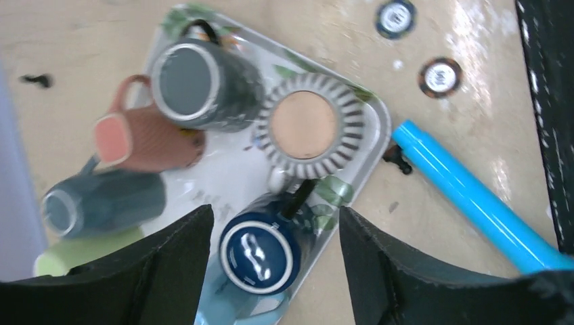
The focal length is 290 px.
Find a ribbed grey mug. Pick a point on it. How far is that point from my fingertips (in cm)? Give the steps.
Where the fingertips would meet: pixel (275, 213), depth ~ 14.8 cm
Ribbed grey mug: pixel (304, 124), depth ~ 25.0 cm
Forward = object depth - fingertip depth = 25.0 - 14.8 = 10.2 cm
Right of the fingertips ~ 1.9 cm
Down from the fingertips ~ -5.9 cm
Straight-line distance = sqrt(forward**2 + right**2 + down**2) = sqrt(10.2**2 + 1.9**2 + (-5.9)**2) = 11.9 cm
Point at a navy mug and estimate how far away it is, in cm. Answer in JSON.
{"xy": [260, 252], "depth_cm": 26.5}
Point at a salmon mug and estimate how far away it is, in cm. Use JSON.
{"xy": [145, 139], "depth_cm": 28.8}
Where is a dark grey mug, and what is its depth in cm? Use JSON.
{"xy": [197, 84], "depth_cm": 26.6}
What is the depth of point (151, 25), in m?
0.381
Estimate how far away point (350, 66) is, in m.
0.313
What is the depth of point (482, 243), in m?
0.294
